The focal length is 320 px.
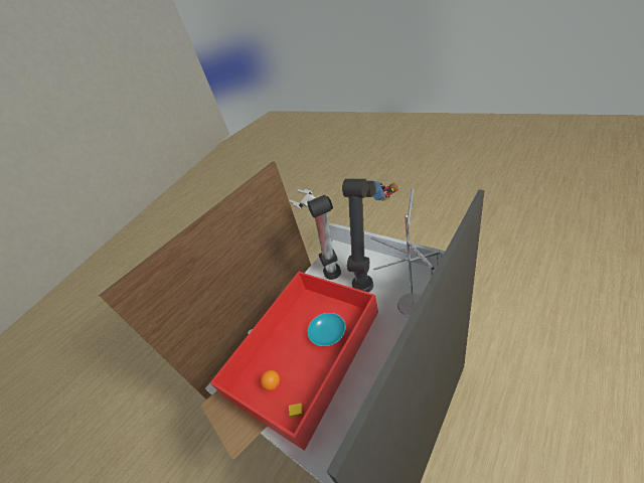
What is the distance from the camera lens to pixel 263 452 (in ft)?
6.09

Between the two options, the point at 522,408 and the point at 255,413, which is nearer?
the point at 255,413

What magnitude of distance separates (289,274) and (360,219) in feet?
2.82

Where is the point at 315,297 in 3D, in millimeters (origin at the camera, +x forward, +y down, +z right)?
(1554, 269, -32)

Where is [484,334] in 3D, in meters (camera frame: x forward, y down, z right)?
(2.088, 0.603, 1.052)

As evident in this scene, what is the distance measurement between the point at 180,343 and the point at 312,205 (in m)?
0.92

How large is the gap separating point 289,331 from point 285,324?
46 millimetres

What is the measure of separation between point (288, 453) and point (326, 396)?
213 mm

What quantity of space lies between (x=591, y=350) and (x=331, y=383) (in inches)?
66.86

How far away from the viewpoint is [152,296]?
4.406 ft

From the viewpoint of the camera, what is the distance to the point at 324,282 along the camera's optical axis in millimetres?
1470

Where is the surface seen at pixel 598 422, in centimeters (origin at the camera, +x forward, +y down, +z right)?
(161.6, 90.5, 138.4)

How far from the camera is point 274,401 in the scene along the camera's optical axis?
1.21 m

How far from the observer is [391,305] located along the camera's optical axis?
142.5cm

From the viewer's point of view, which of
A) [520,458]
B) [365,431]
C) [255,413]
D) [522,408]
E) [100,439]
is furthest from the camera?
[100,439]

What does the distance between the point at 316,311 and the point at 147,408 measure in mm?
1624

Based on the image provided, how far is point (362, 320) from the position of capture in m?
1.28

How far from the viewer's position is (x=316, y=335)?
138.3 centimetres

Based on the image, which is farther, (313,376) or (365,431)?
(313,376)

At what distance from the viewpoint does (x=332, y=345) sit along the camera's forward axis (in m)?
1.34

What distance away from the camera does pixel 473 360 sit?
77.91 inches

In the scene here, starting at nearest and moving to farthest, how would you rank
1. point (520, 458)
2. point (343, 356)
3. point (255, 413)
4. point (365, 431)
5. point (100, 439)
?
point (365, 431) → point (255, 413) → point (343, 356) → point (520, 458) → point (100, 439)

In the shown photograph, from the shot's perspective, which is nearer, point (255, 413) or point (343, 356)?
point (255, 413)
